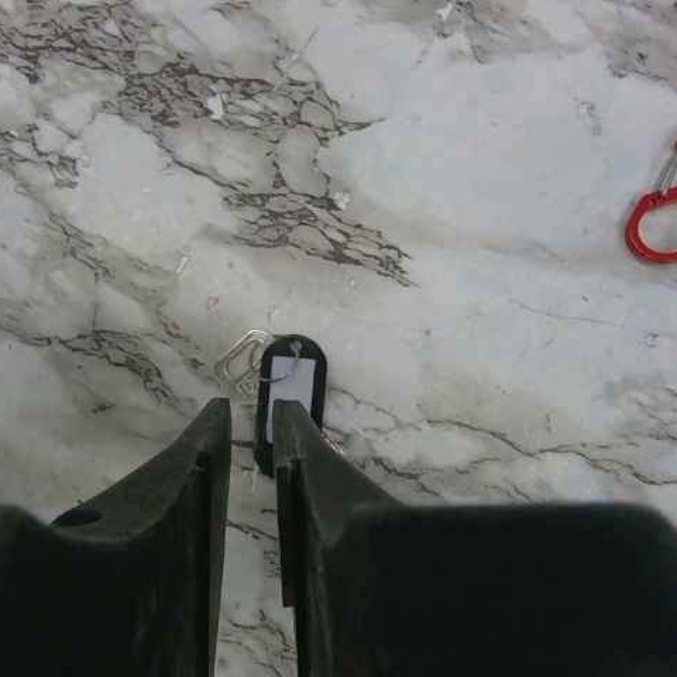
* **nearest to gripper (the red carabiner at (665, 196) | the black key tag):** black key tag
